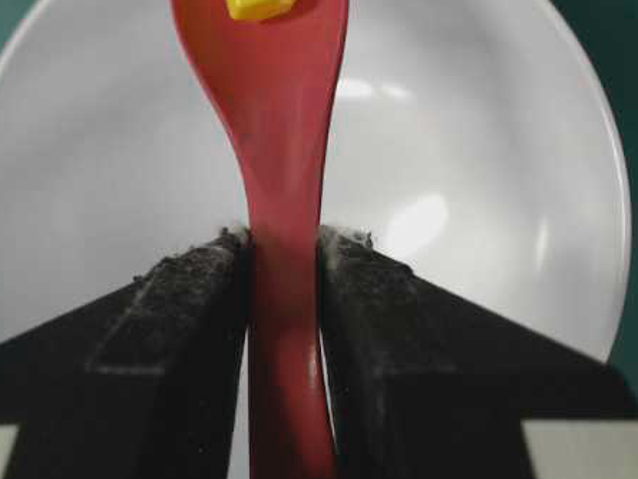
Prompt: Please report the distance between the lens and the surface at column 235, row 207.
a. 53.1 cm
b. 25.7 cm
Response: b. 25.7 cm

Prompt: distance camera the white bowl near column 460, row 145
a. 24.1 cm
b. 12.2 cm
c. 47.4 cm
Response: a. 24.1 cm

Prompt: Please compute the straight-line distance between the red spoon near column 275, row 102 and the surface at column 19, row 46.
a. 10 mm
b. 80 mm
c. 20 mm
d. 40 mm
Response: b. 80 mm

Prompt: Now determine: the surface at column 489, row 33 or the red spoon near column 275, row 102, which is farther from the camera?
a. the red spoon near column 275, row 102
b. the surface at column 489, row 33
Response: b. the surface at column 489, row 33

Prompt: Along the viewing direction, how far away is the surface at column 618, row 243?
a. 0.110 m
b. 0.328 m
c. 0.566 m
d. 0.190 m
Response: d. 0.190 m

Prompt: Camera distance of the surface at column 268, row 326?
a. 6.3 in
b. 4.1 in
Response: a. 6.3 in

